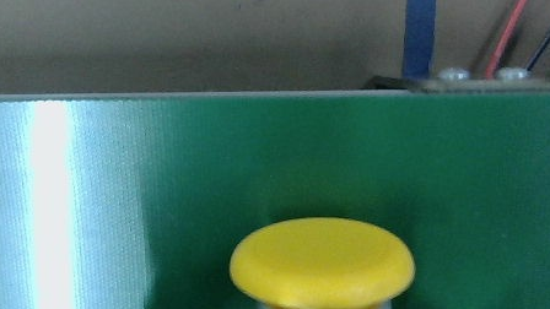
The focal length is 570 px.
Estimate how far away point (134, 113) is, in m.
0.140
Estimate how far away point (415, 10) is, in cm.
20.1
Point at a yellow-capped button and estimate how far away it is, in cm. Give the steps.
Location: (319, 269)
Endpoints: (230, 271), (414, 271)
Span in the image = 414 - 230 = 184 px
Real span: about 4.0 cm
Distance from the camera = focal length * real span / span in the image = 570 * 4.0 / 184 = 12.4 cm
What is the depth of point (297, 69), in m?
0.207
